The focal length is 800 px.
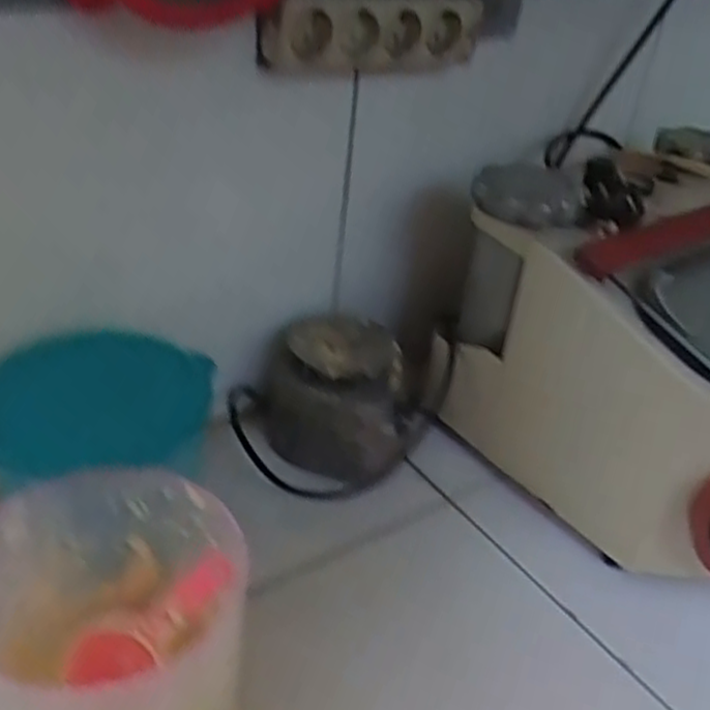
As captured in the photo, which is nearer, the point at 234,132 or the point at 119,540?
the point at 119,540

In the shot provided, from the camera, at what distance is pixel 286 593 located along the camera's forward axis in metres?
0.701

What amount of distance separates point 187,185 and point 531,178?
0.331 m

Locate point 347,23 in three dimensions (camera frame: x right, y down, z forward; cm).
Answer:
(-0.6, -27.2, 65.0)

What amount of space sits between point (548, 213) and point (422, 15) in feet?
0.664

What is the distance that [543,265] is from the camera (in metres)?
0.659

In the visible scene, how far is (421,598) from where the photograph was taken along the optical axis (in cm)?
70.2

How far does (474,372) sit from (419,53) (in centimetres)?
29.3

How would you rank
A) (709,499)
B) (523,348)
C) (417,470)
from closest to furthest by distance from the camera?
1. (709,499)
2. (523,348)
3. (417,470)

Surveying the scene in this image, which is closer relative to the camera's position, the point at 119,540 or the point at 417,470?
the point at 119,540

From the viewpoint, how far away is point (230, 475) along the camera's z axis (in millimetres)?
708

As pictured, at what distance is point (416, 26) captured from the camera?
0.689 m

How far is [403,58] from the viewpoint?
0.726 m

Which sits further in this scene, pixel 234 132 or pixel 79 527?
pixel 234 132

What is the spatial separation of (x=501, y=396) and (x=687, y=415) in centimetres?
17.7

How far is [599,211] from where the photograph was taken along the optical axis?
675 mm

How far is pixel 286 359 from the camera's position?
0.736 m

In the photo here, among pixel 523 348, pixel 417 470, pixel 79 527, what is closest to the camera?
pixel 79 527

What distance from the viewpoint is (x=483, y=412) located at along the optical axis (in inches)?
29.57

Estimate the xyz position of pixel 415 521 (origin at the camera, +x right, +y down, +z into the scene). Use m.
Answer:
(0.055, 0.150, 0.724)

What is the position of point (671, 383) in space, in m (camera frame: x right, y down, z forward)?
(0.235, 0.021, 0.593)

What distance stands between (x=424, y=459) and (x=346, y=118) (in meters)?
0.328

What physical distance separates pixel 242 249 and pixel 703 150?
48.7 centimetres
